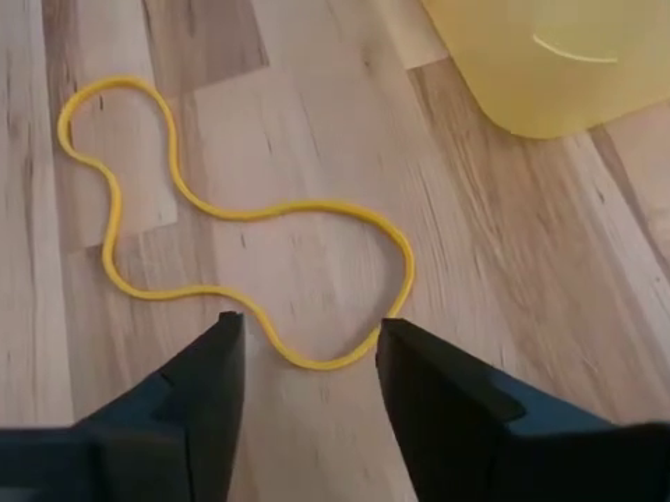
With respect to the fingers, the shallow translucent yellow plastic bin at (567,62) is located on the right.
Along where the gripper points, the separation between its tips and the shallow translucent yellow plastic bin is 1.1 cm.
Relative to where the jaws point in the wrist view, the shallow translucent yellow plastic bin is 6.0 cm up.
